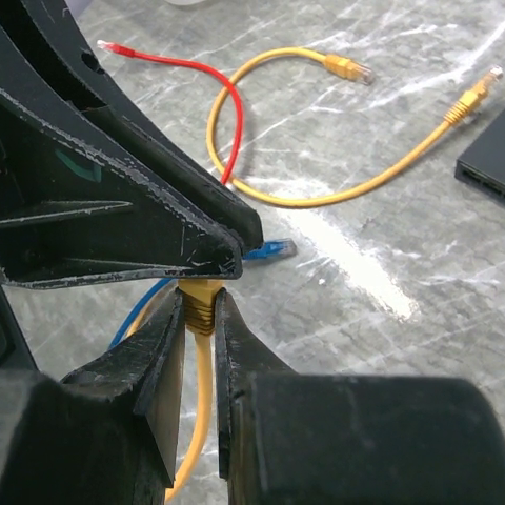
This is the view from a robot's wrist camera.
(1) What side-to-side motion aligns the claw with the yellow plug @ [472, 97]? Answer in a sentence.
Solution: I need to move sideways to line up with the yellow plug @ [472, 97], and the move is 7.0 in right.
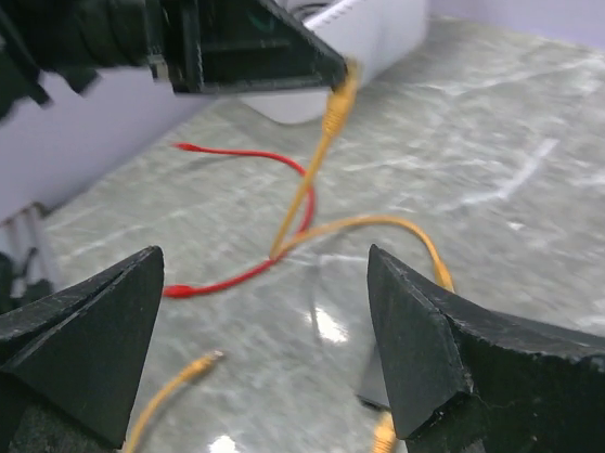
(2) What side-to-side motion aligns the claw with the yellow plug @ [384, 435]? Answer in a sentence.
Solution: I need to move sideways to line up with the yellow plug @ [384, 435], and the move is 3.3 in right.
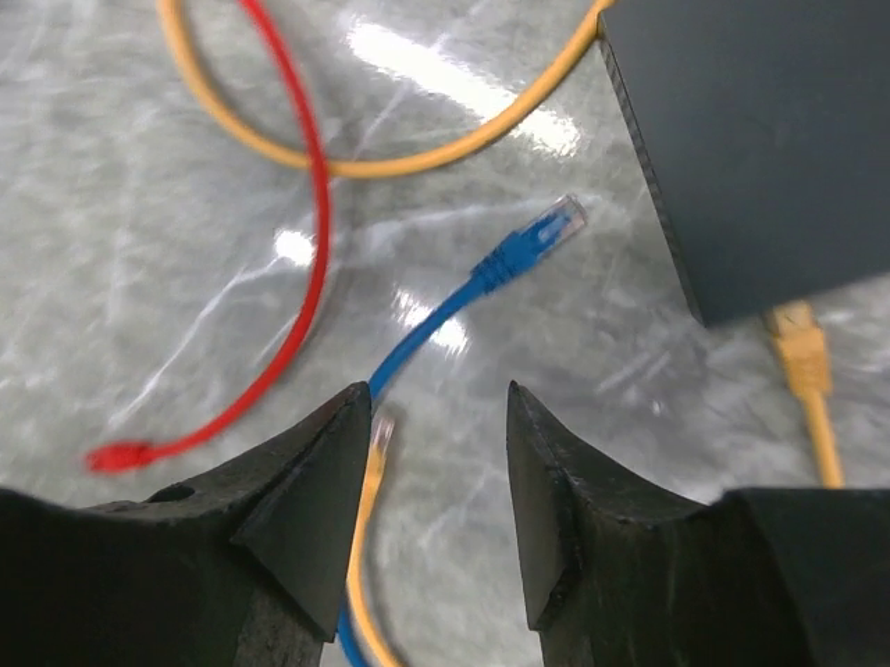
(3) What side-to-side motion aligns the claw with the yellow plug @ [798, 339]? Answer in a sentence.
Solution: I need to move sideways to line up with the yellow plug @ [798, 339], and the move is 4.4 in right.
